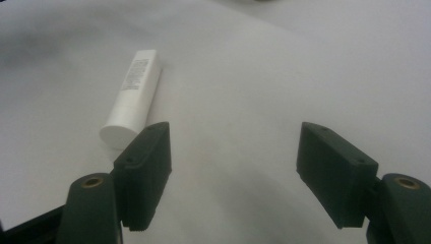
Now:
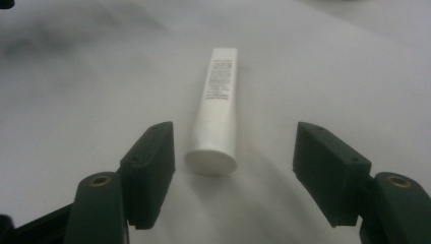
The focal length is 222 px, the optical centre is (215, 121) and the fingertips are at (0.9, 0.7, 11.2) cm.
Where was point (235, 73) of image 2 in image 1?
[149, 69]
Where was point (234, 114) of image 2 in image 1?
[144, 100]
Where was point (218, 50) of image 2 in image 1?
[140, 52]
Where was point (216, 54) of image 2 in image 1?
[138, 55]
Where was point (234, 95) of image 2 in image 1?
[146, 86]
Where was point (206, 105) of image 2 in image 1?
[121, 94]
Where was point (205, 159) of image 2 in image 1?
[117, 134]
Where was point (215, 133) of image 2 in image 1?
[123, 113]
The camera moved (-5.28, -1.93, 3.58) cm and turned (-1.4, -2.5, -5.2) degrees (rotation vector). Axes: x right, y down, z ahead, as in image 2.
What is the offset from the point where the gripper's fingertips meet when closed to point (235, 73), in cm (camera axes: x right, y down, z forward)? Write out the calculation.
Same point in image 1: (149, 69)
Lens distortion: small
Corrected for the turn = (149, 69) rotated by (1.4, 2.5, 5.2) degrees = (164, 59)
Disparity in x = 164 − 235 = -71 px
Pixels from centre = 164 − 215 = -51 px
Depth = (focal length × move right − pixels from centre × move ahead) / disparity = (222 × (-5.28) − (-51) × 3.58) / (-71) = (-1172.16 − (-182.58)) / (-71) = -989.58 / (-71) = 13.9 cm
Right of the camera = (x − centre x) × depth / focal length = (235 − 215) × 13.9 / 222 = 1.3 cm
Down from the camera = (y − centre y) × depth / focal length = (73 − 121) × 13.9 / 222 = -3.0 cm
From the fingertips = (right, down, depth) − fingertips = (1.3, -3.0, 13.9) − (0.9, 0.7, 11.2) = (0.4, -3.7, 2.7) cm
Would the fingertips close on that exact spot? no
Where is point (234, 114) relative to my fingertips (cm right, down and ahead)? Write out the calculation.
Same point in image 1: (144, 100)
Lens distortion: small
Corrected for the turn = (144, 100) rotated by (1.4, 2.5, 5.2) degrees = (157, 89)
Disparity in x = 157 − 234 = -77 px
Pixels from centre = 157 − 215 = -58 px
Depth = (focal length × move right − pixels from centre × move ahead) / disparity = (222 × (-5.28) − (-58) × 3.58) / (-77) = (-1172.16 − (-207.64)) / (-77) = -964.52 / (-77) = 12.5 cm
Right of the camera = (x − centre x) × depth / focal length = (234 − 215) × 12.5 / 222 = 1.1 cm
Down from the camera = (y − centre y) × depth / focal length = (114 − 121) × 12.5 / 222 = -0.4 cm
From the fingertips = (right, down, depth) − fingertips = (1.1, -0.4, 12.5) − (0.9, 0.7, 11.2) = (0.2, -1.1, 1.3) cm
Would the fingertips close on that exact spot? no
